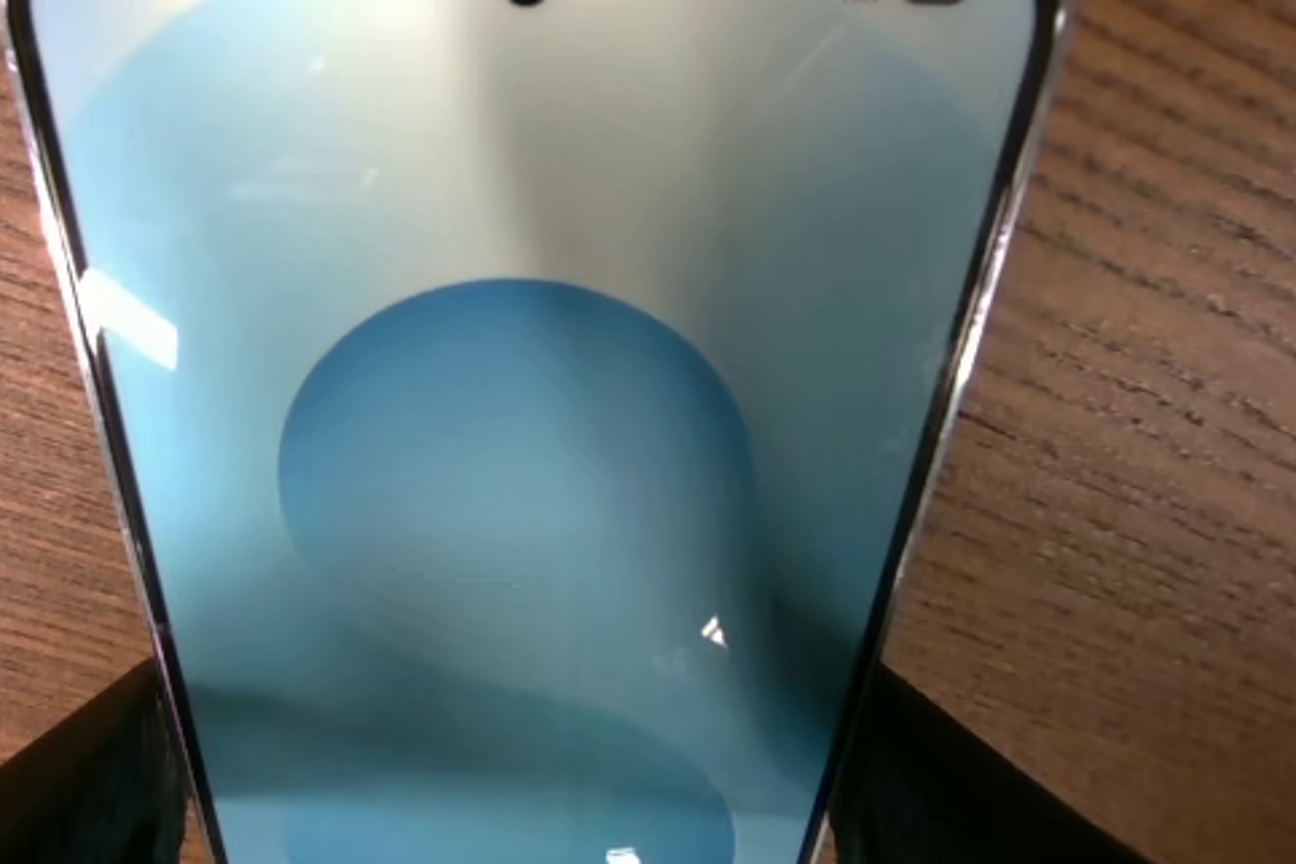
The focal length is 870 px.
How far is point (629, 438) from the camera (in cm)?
7.0
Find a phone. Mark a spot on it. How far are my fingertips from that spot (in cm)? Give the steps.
Where the fingertips would meet: at (512, 704), depth ≈ 9.5 cm
Phone: at (529, 191), depth ≈ 6.3 cm
Ahead = object depth − fingertip depth = 6.3 − 9.5 = -3.2 cm
Right of the fingertips ≈ 0.2 cm
Down from the fingertips ≈ -4.8 cm
Distance = √(ahead² + right² + down²) = √((-3.2)² + 0.2² + (-4.8)²) = 5.8 cm
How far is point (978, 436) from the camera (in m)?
0.081
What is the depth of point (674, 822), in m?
0.090
